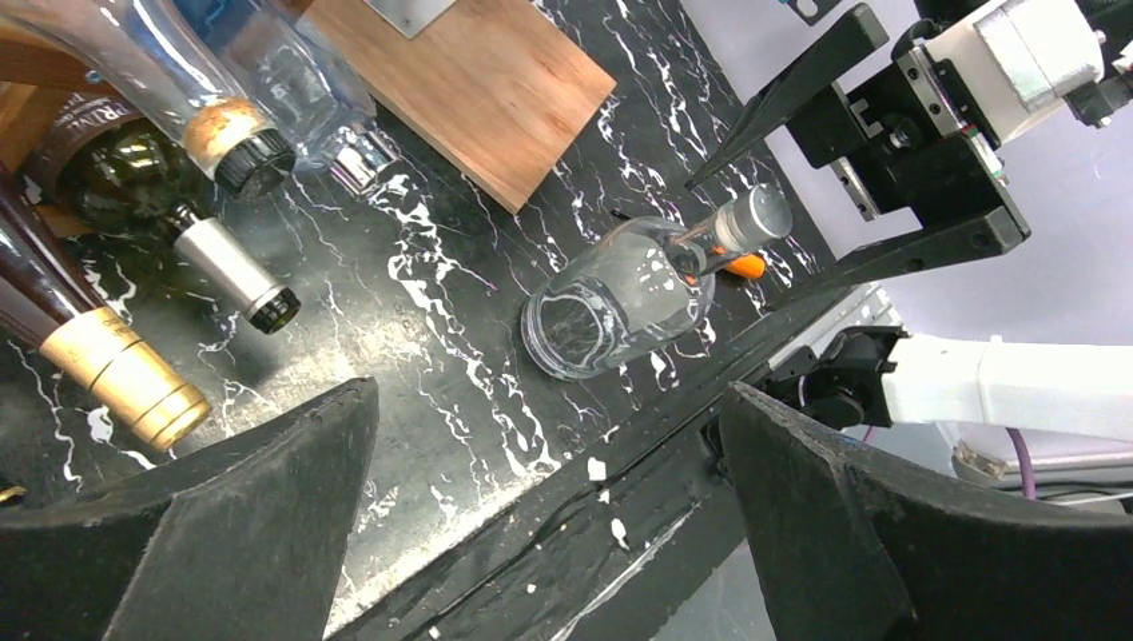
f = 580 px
If the left and right halves of the photo were swapped, would the silver capsule near x=221, y=259 end up in the left half? Format: JSON
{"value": "no"}
Is a left pan the correct fix for the silver capsule near x=221, y=259 being off-centre? Format: JSON
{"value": "yes"}
